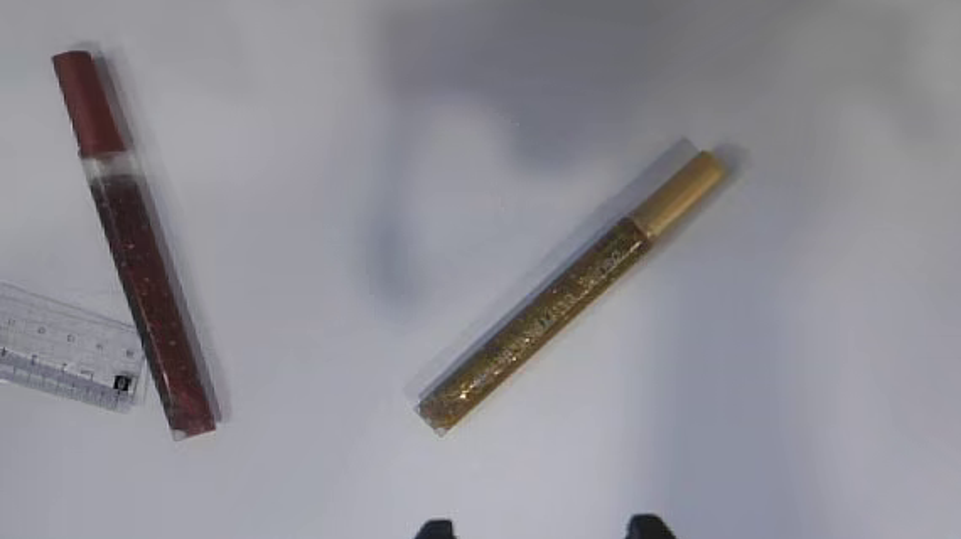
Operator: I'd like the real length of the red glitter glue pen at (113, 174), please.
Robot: around 5.1 inches
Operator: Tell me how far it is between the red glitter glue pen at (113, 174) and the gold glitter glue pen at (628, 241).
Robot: My estimate is 6.8 inches.
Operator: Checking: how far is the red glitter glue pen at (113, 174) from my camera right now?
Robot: It's roughly 10.9 inches from the lens.
